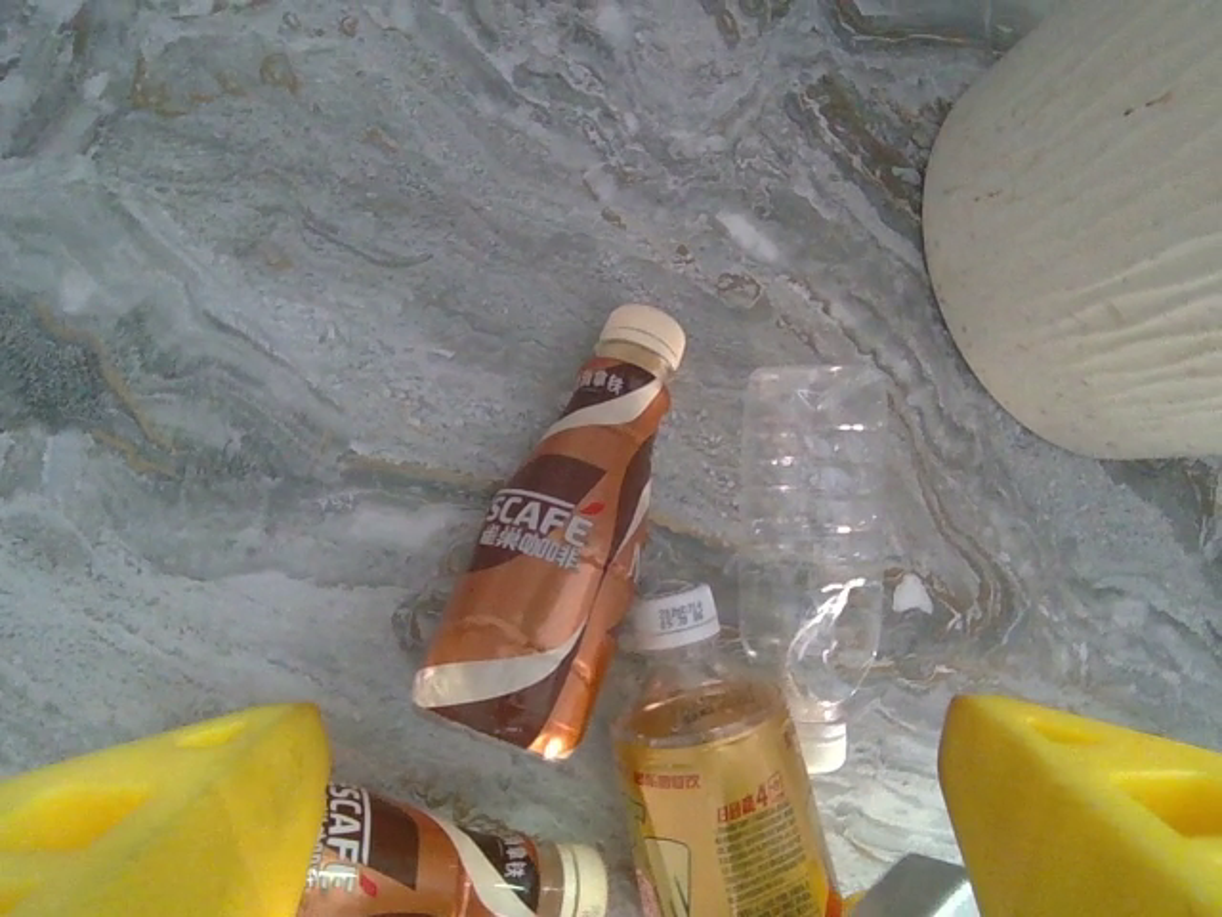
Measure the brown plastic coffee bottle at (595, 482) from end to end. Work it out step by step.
Real size ≈ 16.1 cm
Endpoints: (487, 733), (667, 318)
Size in pixels = √((667 − 487)² + (733 − 318)²) = 452 px
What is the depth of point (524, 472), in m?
0.260
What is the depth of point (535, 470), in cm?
25.7
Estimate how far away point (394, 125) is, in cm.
29.4
